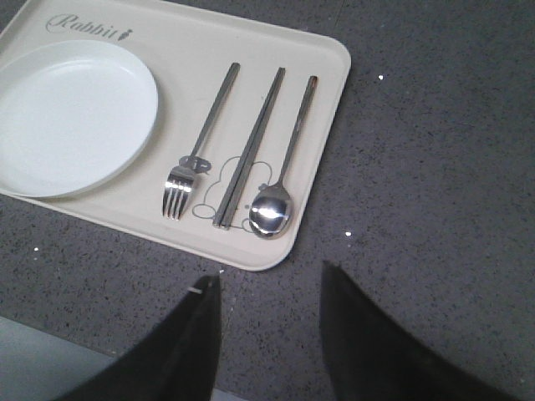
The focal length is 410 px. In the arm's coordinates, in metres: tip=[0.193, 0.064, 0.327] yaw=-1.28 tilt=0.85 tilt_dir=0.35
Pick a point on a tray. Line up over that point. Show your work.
Tray: at (188, 46)
Spot straight below the gripper: (295, 370)
Error right in the image ≈ -0.100 m
Error up in the image ≈ 0.328 m
Image right, in the arm's axes = (cos(yaw), sin(yaw)) = (cos(-1.28), sin(-1.28)) = (0.287, -0.958)
Image up, in the arm's axes = (-sin(yaw), cos(yaw)) = (0.958, 0.287)
Move = error right × image right + error up × image up = -0.100 × (0.287, -0.958) + 0.328 × (0.958, 0.287) = (0.286, 0.190) m
Goal = tip + move = (0.193, 0.064) + (0.286, 0.190) = (0.479, 0.254) m
Length of the move = √(0.286² + 0.190²) = 0.343 m
Lined up before moving (within 0.02 m)? 0.343 ≥ 0.02, so no
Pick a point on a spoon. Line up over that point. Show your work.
Spoon: at (272, 206)
Spot straight below the gripper: (295, 370)
Error right in the image ≈ -0.013 m
Error up in the image ≈ 0.128 m
Image right, in the arm's axes = (cos(yaw), sin(yaw)) = (cos(-1.28), sin(-1.28)) = (0.287, -0.958)
Image up, in the arm's axes = (-sin(yaw), cos(yaw)) = (0.958, 0.287)
Move = error right × image right + error up × image up = -0.013 × (0.287, -0.958) + 0.128 × (0.958, 0.287) = (0.119, 0.049) m
Goal = tip + move = (0.193, 0.064) + (0.119, 0.049) = (0.312, 0.113) m
Length of the move = √(0.119² + 0.049²) = 0.129 m
Lined up before moving (within 0.02 m)? 0.129 ≥ 0.02, so no
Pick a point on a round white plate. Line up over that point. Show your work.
Round white plate: at (78, 99)
Spot straight below the gripper: (295, 370)
Error right in the image ≈ -0.206 m
Error up in the image ≈ 0.257 m
Image right, in the arm's axes = (cos(yaw), sin(yaw)) = (cos(-1.28), sin(-1.28)) = (0.287, -0.958)
Image up, in the arm's axes = (-sin(yaw), cos(yaw)) = (0.958, 0.287)
Move = error right × image right + error up × image up = -0.206 × (0.287, -0.958) + 0.257 × (0.958, 0.287) = (0.187, 0.271) m
Goal = tip + move = (0.193, 0.064) + (0.187, 0.271) = (0.380, 0.335) m
Length of the move = √(0.187² + 0.271²) = 0.329 m
Lined up before moving (within 0.02 m)? 0.329 ≥ 0.02, so no
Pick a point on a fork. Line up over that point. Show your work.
Fork: at (179, 184)
Spot straight below the gripper: (295, 370)
Error right in the image ≈ -0.095 m
Error up in the image ≈ 0.153 m
Image right, in the arm's axes = (cos(yaw), sin(yaw)) = (cos(-1.28), sin(-1.28)) = (0.287, -0.958)
Image up, in the arm's axes = (-sin(yaw), cos(yaw)) = (0.958, 0.287)
Move = error right × image right + error up × image up = -0.095 × (0.287, -0.958) + 0.153 × (0.958, 0.287) = (0.119, 0.135) m
Goal = tip + move = (0.193, 0.064) + (0.119, 0.135) = (0.312, 0.199) m
Length of the move = √(0.119² + 0.135²) = 0.180 m
Lined up before moving (within 0.02 m)? 0.180 ≥ 0.02, so no
